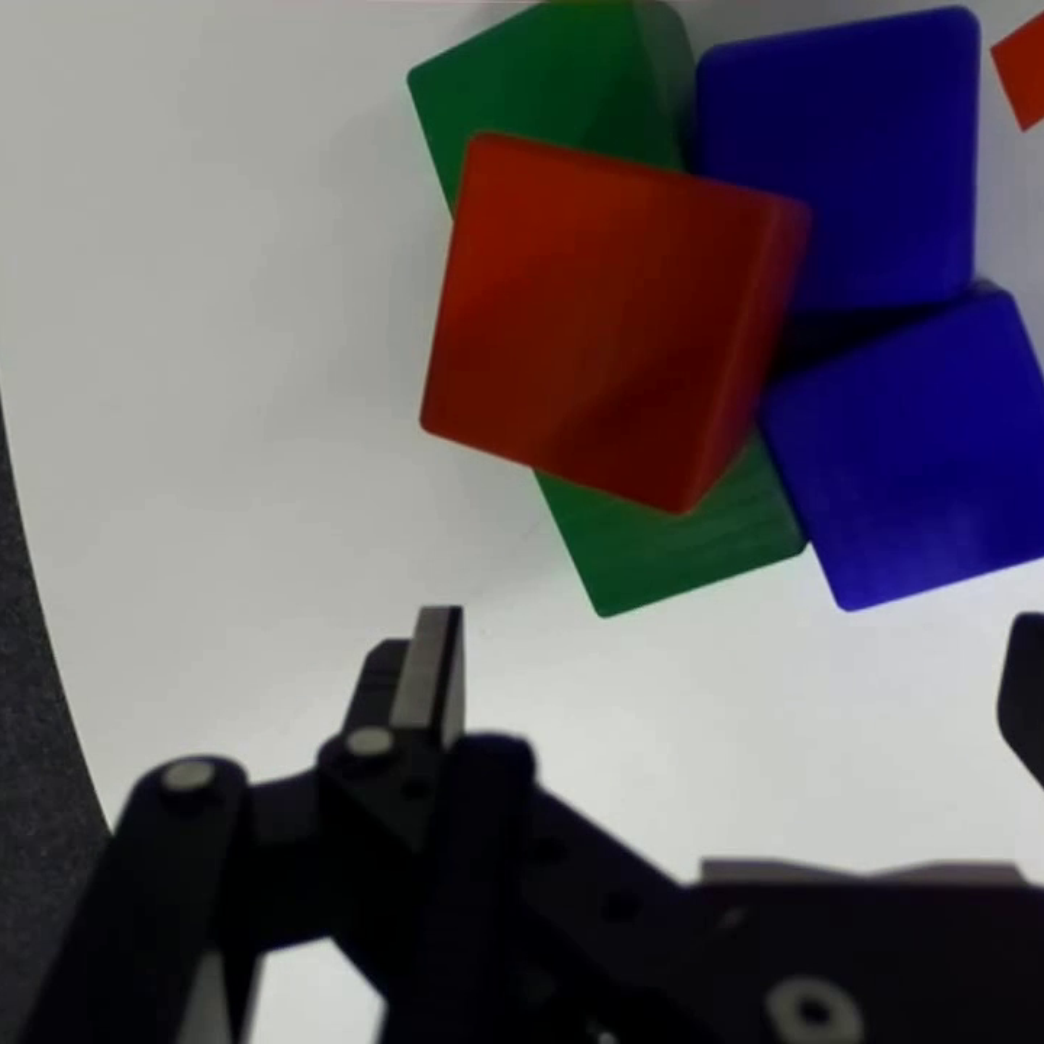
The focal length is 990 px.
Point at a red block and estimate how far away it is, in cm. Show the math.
Location: (625, 263)
Opposite edges: (569, 480), (644, 165)
Size in the image = sqrt((644 - 569)^2 + (480 - 165)^2) = 324 px
Actual size ≈ 4.9 cm
Distance from the camera = focal length * actual size / size in the image = 990 * 4.9 / 324 = 15.0 cm
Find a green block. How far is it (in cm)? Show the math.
Location: (650, 556)
Opposite edges: (568, 547), (778, 479)
Size in the image = sqrt((778 - 568)^2 + (547 - 479)^2) = 221 px
Actual size ≈ 4.8 cm
Distance from the camera = focal length * actual size / size in the image = 990 * 4.8 / 221 = 21.5 cm
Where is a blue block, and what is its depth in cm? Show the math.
Location: (837, 106)
Opposite edges: (697, 167), (974, 155)
Size in the image = sqrt((974 - 697)^2 + (167 - 155)^2) = 277 px
Actual size ≈ 4.8 cm
Distance from the camera = focal length * actual size / size in the image = 990 * 4.8 / 277 = 17.2 cm
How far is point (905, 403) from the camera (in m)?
0.187
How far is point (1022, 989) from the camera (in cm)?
7.5
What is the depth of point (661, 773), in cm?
28.4
